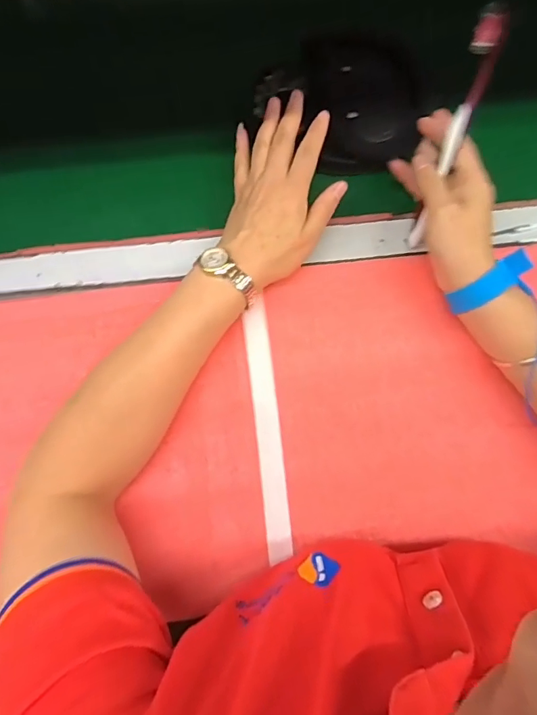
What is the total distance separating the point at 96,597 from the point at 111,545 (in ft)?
0.209

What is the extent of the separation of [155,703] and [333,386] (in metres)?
0.237

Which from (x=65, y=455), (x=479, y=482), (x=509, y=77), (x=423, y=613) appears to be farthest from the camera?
(x=509, y=77)

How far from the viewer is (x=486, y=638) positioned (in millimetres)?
248

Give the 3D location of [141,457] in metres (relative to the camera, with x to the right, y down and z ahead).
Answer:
(-0.095, 0.072, 0.354)

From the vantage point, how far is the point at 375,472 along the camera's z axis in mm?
389

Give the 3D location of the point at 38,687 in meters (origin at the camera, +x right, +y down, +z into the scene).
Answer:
(-0.107, 0.152, 0.238)

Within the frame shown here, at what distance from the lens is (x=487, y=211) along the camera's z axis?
1.120 feet

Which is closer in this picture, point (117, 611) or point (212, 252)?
point (117, 611)

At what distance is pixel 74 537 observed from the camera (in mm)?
319

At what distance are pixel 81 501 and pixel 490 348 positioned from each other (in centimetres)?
32.6

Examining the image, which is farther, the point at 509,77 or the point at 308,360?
the point at 509,77

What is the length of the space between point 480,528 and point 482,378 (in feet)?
0.391

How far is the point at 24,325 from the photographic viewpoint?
0.412 metres

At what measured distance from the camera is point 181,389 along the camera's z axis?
36.5 centimetres

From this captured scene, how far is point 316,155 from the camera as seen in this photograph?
363 mm

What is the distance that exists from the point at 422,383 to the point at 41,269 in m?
0.366

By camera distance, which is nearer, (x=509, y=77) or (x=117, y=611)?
(x=117, y=611)

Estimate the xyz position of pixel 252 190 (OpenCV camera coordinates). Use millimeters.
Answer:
(-14, -141, 372)

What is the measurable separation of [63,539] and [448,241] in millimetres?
342

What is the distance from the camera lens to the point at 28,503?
0.318m

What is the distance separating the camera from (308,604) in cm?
28.3

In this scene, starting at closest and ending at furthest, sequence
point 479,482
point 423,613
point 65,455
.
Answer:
point 423,613, point 65,455, point 479,482
